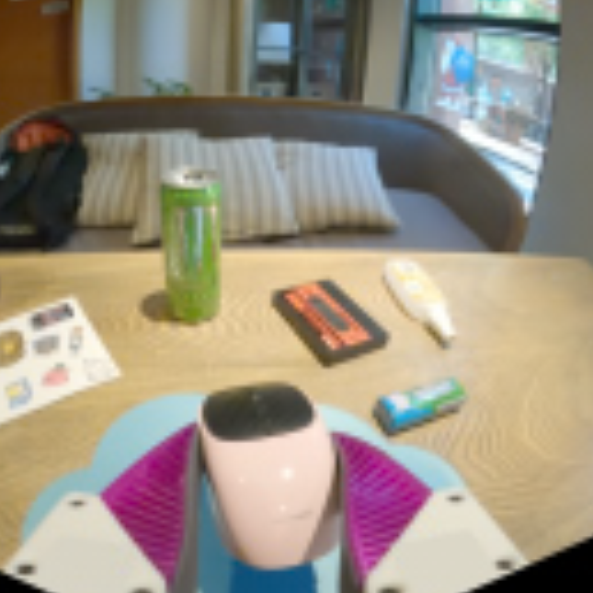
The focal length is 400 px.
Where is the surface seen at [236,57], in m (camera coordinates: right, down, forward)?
(-0.349, -1.509, 2.203)

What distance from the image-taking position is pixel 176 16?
6.846 feet

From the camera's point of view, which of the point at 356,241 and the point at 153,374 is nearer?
the point at 153,374

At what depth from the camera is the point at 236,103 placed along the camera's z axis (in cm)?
131.7

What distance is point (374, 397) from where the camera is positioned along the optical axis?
35.5 centimetres

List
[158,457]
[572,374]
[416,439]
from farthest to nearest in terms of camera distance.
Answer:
[572,374] > [416,439] > [158,457]

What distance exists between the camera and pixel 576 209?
1074mm

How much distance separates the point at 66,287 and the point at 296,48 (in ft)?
7.831

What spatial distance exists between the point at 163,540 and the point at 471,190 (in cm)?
142.3

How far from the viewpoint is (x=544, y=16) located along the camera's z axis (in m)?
1.108

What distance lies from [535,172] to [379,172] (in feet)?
2.327

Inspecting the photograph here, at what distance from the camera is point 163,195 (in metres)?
0.348

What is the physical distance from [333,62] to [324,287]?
256.8 centimetres

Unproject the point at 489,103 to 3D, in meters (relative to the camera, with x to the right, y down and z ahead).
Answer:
(0.963, -0.915, 1.625)

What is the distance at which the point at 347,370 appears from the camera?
0.383 metres

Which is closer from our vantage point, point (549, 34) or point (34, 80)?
point (549, 34)

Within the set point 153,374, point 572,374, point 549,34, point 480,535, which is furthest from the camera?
point 549,34

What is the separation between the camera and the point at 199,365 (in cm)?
36.5

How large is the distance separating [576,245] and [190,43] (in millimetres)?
2529

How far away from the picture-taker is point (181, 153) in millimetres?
1151

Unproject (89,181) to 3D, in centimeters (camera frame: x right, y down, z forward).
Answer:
(-65.4, -36.6, 112.5)

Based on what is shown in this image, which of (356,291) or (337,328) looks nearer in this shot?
(337,328)

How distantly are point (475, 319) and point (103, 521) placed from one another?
0.480 metres
